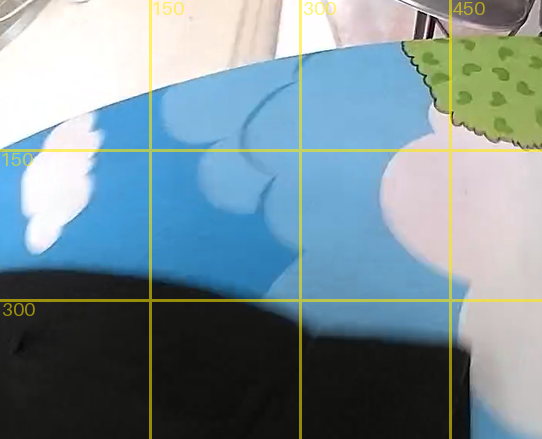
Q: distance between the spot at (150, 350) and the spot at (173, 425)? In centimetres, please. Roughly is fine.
3 centimetres.
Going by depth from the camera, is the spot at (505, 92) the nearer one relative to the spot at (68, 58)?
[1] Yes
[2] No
[1] Yes
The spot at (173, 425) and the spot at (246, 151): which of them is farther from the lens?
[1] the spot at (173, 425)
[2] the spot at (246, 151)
[2] the spot at (246, 151)
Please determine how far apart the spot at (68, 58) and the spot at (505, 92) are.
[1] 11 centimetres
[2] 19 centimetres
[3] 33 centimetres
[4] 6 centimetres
[3] 33 centimetres
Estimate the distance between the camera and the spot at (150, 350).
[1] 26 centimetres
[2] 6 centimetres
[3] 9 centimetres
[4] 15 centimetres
[4] 15 centimetres
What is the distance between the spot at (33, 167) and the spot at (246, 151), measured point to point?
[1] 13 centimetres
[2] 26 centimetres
[1] 13 centimetres
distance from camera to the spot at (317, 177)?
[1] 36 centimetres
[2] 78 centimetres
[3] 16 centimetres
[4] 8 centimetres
[3] 16 centimetres
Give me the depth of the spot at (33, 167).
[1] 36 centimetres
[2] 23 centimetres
[2] 23 centimetres
